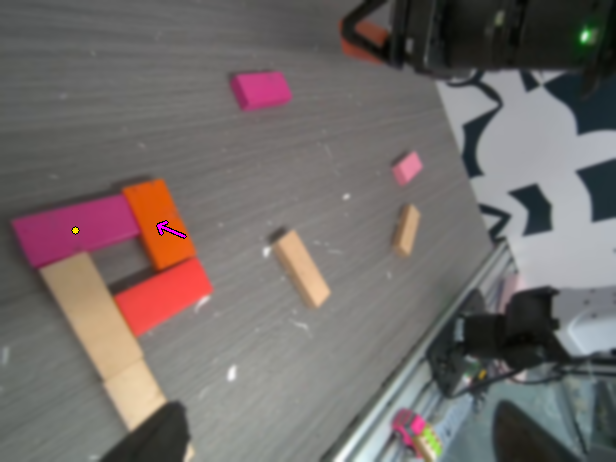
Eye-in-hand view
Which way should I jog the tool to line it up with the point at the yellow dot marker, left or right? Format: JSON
{"estimate": "left"}
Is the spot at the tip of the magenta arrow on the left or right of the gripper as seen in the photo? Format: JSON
{"estimate": "left"}
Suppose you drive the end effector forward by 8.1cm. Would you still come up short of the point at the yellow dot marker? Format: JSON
{"estimate": true}
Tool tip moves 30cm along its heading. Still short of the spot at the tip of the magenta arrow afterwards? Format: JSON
{"estimate": false}
